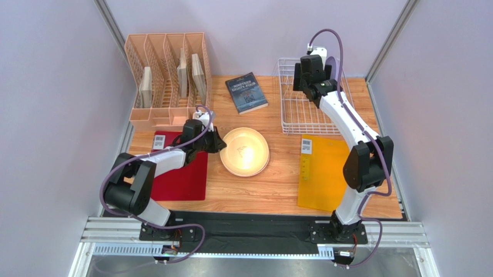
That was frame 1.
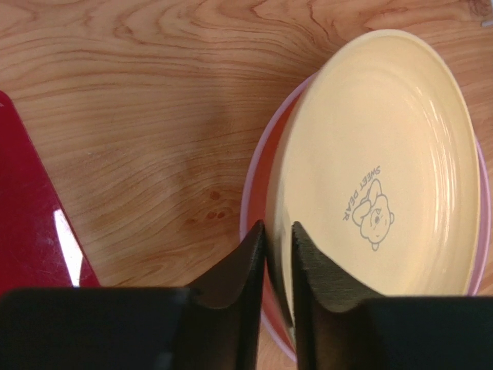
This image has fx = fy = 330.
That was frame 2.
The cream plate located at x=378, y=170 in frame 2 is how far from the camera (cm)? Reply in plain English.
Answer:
Estimated at 19.2 cm.
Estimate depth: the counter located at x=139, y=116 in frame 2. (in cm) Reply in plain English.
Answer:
17.2 cm or so.
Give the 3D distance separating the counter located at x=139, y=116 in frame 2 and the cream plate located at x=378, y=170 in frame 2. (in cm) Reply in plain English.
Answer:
About 13.6 cm, straight-line.
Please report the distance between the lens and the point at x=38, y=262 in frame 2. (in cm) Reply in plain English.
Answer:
The point at x=38, y=262 in frame 2 sits about 15.6 cm away.
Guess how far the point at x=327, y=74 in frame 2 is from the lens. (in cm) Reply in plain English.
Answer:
15.9 cm.
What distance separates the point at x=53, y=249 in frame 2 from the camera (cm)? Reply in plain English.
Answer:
15.8 cm, roughly.
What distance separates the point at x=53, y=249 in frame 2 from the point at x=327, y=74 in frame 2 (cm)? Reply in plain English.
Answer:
Straight line: 15.0 cm.
